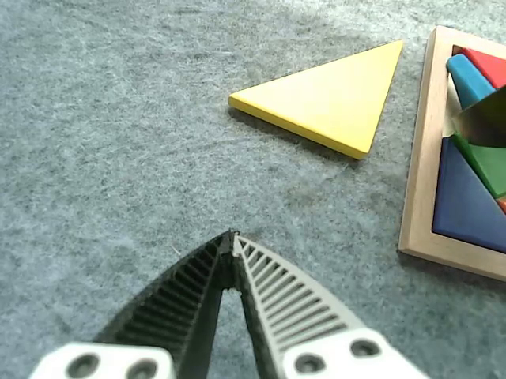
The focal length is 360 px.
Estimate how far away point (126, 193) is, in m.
0.153
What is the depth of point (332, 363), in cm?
7.1
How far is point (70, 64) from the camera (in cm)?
16.6
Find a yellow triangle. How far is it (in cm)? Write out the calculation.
Position in the image: (332, 98)
Opposite edges: (313, 67), (341, 152)
Size in pixels = sqrt((341 - 313)**2 + (152 - 67)**2) = 89 px
Actual size ~ 4.3 cm
Distance = focal length * actual size / size in pixels = 360 * 4.3 / 89 = 17.4 cm
